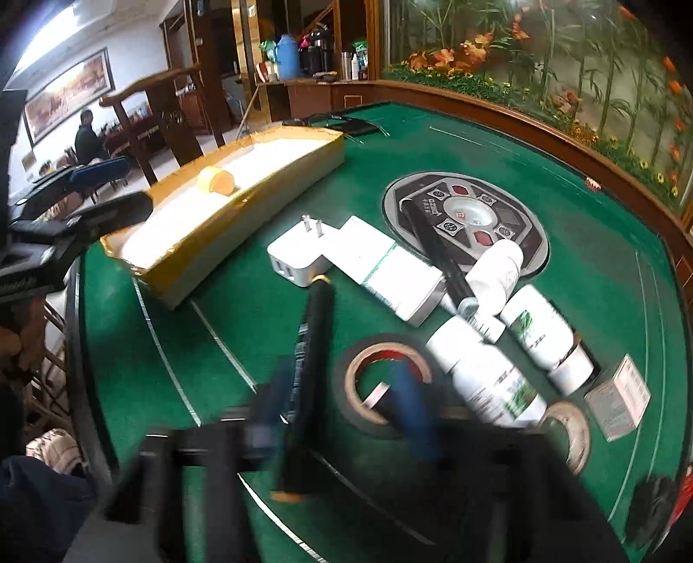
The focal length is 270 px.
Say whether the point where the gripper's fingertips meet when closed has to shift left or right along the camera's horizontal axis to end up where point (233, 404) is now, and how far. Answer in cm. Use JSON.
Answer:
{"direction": "left", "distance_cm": 7.0}

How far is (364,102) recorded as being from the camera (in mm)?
1245

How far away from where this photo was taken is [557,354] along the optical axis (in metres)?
0.124

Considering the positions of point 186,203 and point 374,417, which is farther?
point 186,203

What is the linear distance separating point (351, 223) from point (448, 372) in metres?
0.114

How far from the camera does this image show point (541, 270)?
8.04 inches

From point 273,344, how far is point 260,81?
216.4 centimetres

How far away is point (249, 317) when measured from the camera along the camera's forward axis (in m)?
0.182

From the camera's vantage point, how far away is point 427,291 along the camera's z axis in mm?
141

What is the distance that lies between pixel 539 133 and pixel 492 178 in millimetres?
908

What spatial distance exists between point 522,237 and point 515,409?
19.6 cm

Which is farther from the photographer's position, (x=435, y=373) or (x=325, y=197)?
(x=325, y=197)

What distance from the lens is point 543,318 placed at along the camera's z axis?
0.442 feet

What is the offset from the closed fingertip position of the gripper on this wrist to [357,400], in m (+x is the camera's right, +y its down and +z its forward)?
(0.005, 0.022, 0.005)

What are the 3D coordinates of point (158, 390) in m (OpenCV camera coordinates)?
(-0.131, 0.069, 0.143)

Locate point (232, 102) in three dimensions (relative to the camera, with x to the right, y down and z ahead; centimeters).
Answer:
(-149.3, -248.3, 260.8)

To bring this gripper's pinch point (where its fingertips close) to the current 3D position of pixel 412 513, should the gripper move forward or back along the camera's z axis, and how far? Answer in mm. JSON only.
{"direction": "back", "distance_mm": 30}

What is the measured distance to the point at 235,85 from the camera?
2.697 metres

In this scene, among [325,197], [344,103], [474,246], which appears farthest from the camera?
[344,103]

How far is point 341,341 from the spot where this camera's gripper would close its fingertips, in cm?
4.0

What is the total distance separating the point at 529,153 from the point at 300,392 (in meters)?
0.601

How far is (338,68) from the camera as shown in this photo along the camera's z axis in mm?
1175

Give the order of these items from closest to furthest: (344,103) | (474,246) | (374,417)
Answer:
1. (374,417)
2. (474,246)
3. (344,103)

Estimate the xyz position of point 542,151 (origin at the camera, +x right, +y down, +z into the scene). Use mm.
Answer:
(434, -308, 406)

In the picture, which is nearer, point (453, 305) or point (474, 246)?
point (453, 305)

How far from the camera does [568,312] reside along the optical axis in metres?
0.172

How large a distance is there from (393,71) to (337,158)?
4.297 ft
